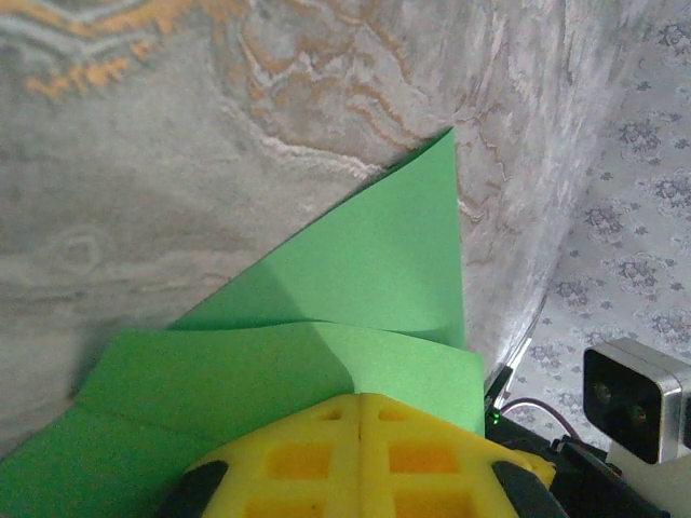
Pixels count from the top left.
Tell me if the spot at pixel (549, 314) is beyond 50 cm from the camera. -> yep
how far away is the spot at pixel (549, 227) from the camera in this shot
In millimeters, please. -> 333 mm
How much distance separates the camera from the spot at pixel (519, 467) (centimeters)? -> 6.1 cm
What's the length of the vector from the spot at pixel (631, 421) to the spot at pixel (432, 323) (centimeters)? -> 14.2 cm
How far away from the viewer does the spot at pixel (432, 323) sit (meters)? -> 0.108 m
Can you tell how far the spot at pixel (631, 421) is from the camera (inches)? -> 7.4 in
